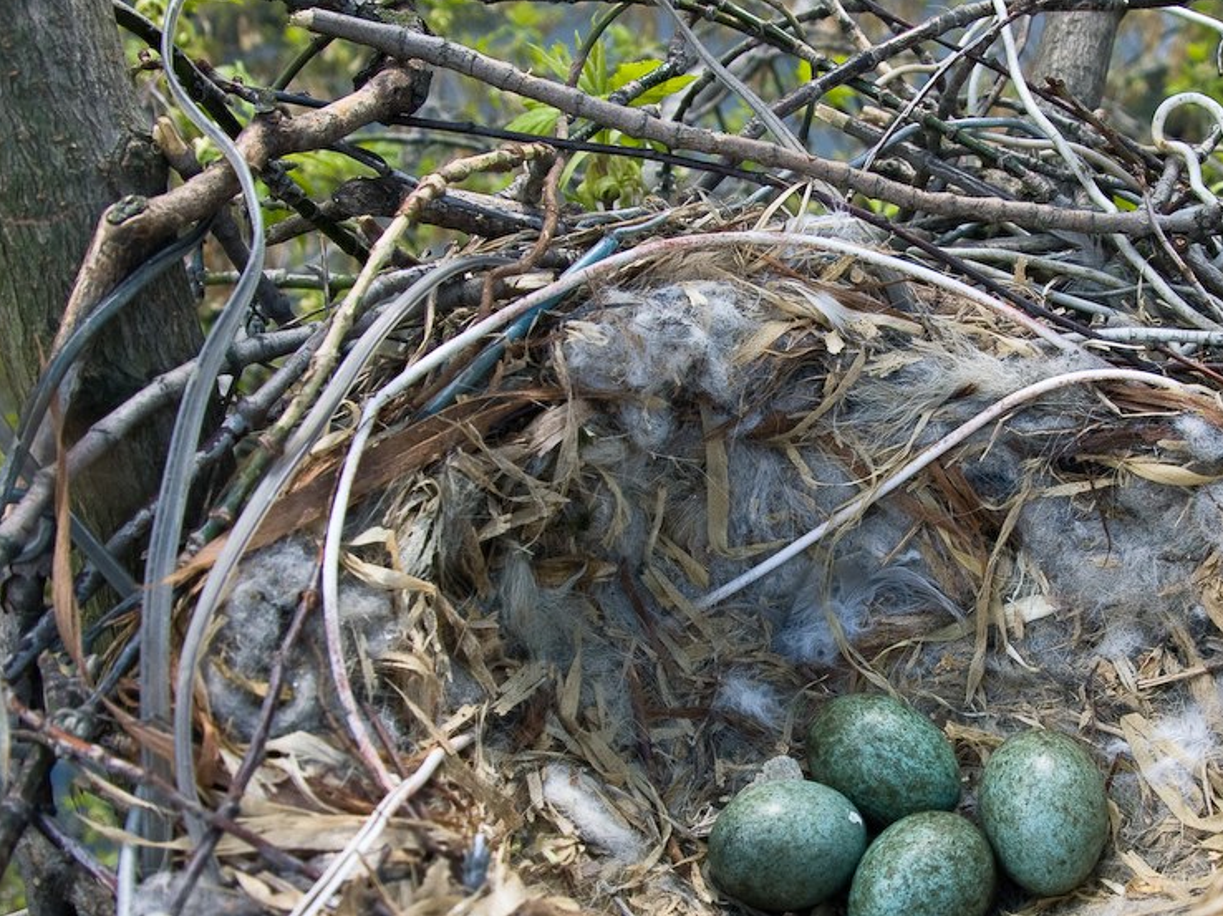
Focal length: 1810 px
spatial distance pixel 1149,747 to the speckled egg at 1043,810 - 3cm
measured distance pixel 768,557 to pixel 1149,284 - 11cm
viewer distance to the speckled egg at 1043,810 - 39cm
distance from camera to pixel 1149,284 - 39cm
